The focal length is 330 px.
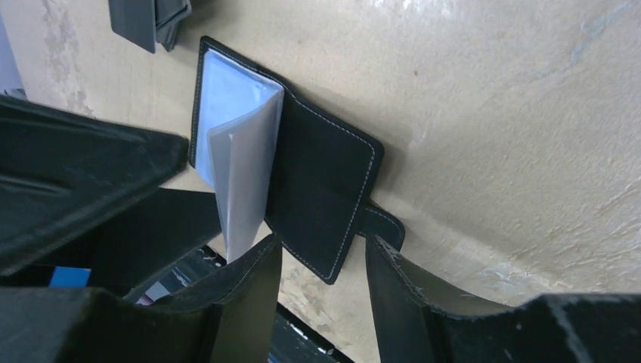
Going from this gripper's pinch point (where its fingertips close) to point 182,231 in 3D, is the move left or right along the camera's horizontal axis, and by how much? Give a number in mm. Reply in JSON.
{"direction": "left", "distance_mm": 77}

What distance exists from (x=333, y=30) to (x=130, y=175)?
11.7cm

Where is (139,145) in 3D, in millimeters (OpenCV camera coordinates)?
(-59, -13, 102)

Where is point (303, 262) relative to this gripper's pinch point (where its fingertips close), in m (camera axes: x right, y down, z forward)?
(-0.013, 0.025, 0.070)

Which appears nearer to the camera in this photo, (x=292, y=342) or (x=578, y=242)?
(x=578, y=242)

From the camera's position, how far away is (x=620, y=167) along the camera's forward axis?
0.377 ft

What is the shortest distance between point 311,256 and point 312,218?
28mm

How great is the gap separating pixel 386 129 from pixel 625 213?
3.91 inches

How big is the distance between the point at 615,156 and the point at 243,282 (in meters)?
0.13

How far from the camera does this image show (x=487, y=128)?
0.449 ft

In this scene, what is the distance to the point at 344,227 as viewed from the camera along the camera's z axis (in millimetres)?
187

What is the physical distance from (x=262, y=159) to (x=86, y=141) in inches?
3.83

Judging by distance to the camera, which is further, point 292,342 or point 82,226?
point 292,342

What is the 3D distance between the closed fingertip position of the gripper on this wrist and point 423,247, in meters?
0.06

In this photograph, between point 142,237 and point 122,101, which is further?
point 122,101

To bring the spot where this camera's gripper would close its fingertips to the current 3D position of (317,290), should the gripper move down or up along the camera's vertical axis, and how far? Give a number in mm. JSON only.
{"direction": "down", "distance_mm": 51}

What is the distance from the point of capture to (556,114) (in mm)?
121

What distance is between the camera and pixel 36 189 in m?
0.10

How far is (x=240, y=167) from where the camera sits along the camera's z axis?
17.0cm

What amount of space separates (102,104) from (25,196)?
321 millimetres

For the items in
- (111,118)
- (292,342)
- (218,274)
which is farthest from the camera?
(111,118)

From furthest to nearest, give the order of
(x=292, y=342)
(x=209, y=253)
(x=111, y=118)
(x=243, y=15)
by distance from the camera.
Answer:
(x=111, y=118) → (x=209, y=253) → (x=292, y=342) → (x=243, y=15)

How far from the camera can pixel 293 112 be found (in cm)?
18.4

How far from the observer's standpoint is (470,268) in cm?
16.2

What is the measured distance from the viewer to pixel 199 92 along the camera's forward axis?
0.23 m

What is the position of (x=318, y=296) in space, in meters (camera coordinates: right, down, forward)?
(-0.006, 0.081, 0.242)

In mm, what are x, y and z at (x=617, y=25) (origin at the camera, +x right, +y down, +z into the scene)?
(93, -51, 104)
